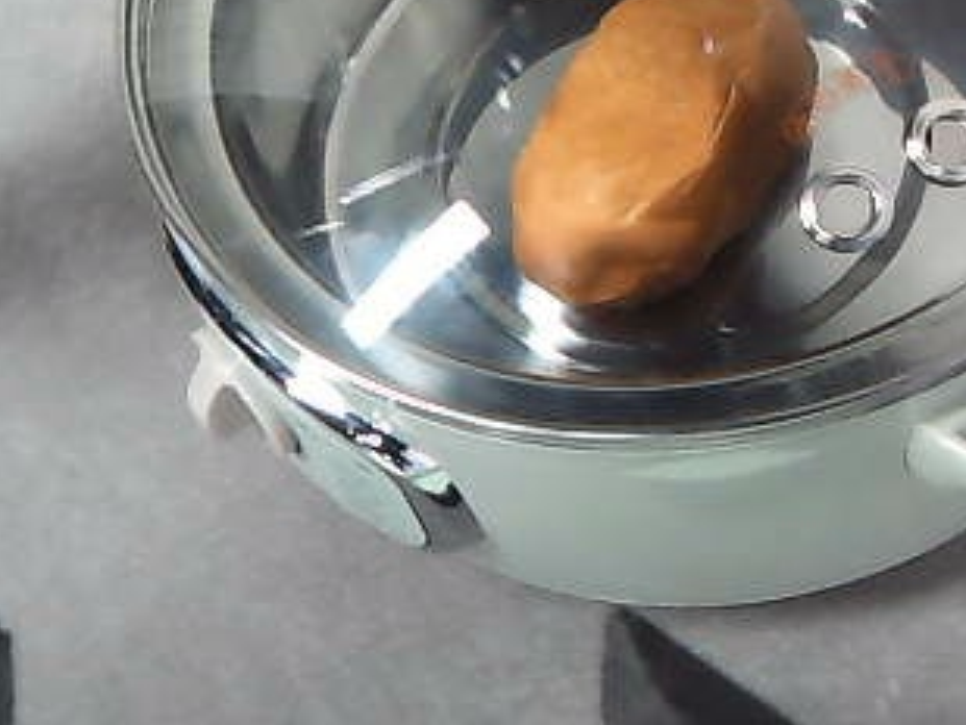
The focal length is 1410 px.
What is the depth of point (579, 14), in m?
0.43
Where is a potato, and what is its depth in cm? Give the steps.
Pixel: (673, 123)
Edge pixels: (565, 77), (761, 205)
Span in the image = sqrt((761 - 565)^2 + (205 - 77)^2) = 234 px
True span ≈ 5.8 cm
Depth = focal length * true span / span in the image = 1410 * 5.8 / 234 = 34.9 cm
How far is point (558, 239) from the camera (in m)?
0.34
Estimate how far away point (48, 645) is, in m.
0.43
